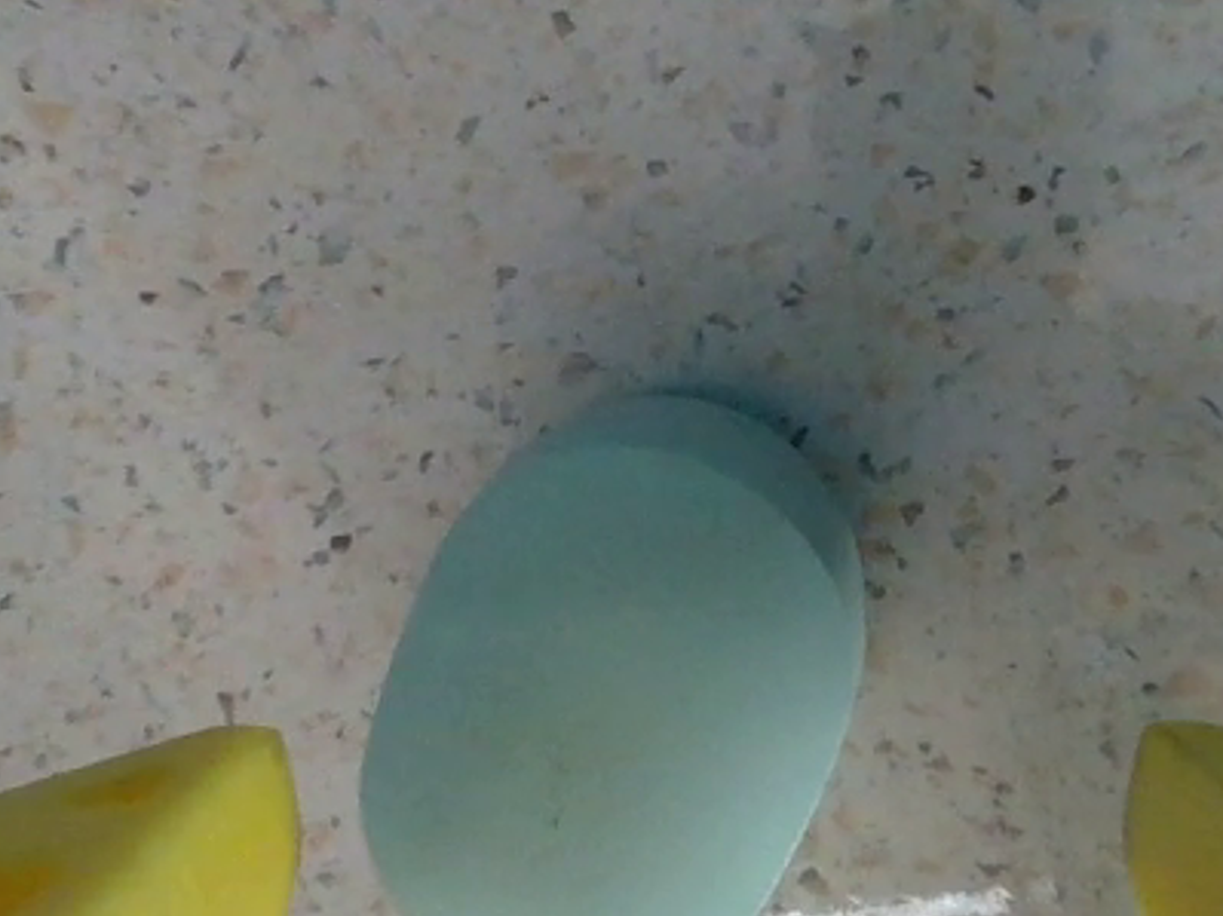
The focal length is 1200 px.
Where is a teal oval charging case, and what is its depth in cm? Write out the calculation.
Pixel: (629, 657)
Edges: (413, 616), (824, 785)
Apparent size = √((824 − 413)² + (785 − 616)²) = 444 px
True size ≈ 4.0 cm
Distance from the camera = focal length × true size / apparent size = 1200 × 4.0 / 444 = 10.8 cm
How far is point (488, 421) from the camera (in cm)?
12.9
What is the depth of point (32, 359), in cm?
13.9
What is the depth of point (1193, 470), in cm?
11.5
